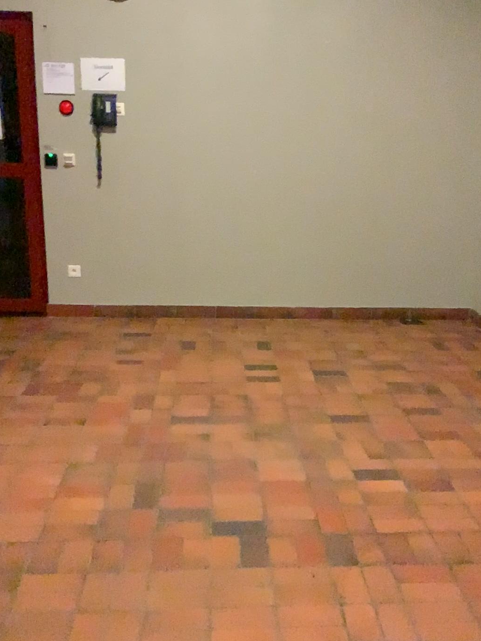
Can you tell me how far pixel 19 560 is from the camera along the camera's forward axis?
255cm

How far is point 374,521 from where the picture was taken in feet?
9.22

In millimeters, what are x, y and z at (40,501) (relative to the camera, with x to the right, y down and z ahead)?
(-774, 700, 2938)

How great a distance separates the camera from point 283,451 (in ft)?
11.2

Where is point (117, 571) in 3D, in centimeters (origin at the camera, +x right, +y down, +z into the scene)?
(-41, 83, 250)

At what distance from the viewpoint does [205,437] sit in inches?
140

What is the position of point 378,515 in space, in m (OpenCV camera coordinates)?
(0.53, 0.75, 2.86)

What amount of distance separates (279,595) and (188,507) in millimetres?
639

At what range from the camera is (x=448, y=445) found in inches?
137

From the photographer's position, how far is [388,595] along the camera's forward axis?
2376 millimetres

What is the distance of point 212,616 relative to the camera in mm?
2279

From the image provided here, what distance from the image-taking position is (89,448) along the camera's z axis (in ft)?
11.2

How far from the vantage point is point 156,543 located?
2666 millimetres
